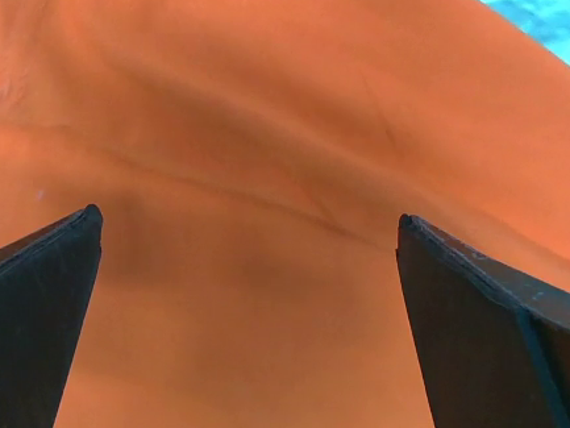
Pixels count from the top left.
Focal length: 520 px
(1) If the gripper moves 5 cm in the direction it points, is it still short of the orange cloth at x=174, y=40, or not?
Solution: Yes
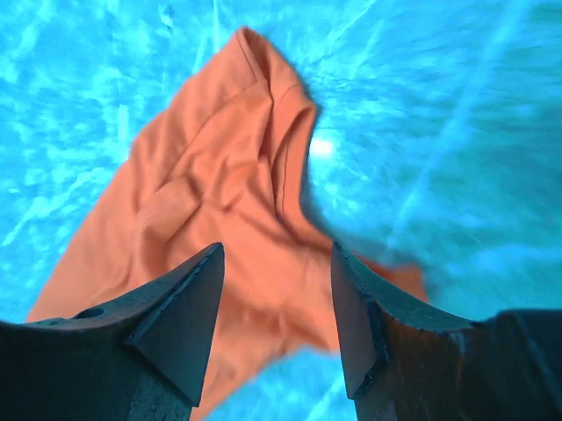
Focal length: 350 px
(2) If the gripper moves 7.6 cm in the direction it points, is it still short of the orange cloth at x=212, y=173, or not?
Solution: Yes
